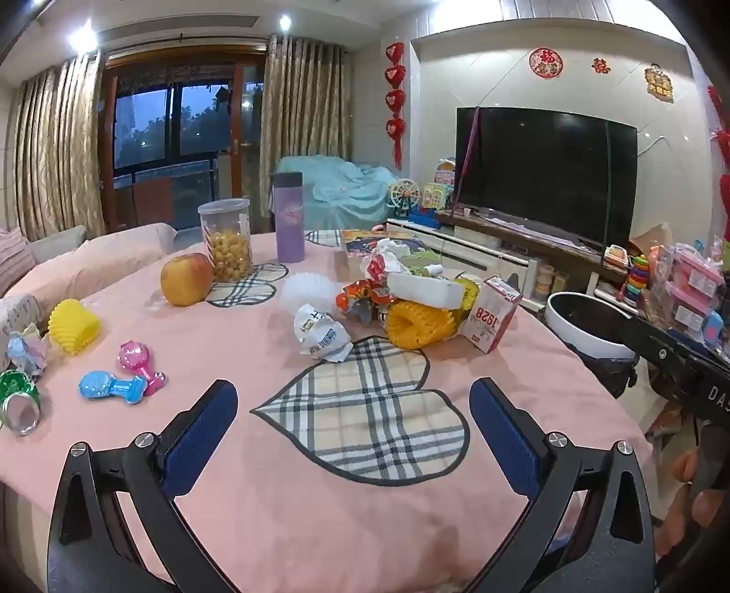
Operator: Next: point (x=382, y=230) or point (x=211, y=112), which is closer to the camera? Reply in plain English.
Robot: Point (x=382, y=230) sits closer.
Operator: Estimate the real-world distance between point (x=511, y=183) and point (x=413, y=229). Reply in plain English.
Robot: About 78 centimetres, straight-line.
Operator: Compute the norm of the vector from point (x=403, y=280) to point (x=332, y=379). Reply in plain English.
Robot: They're about 13 centimetres apart.
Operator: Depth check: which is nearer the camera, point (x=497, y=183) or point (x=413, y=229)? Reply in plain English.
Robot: I'd say point (x=497, y=183).
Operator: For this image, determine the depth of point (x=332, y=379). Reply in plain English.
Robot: 28 centimetres.
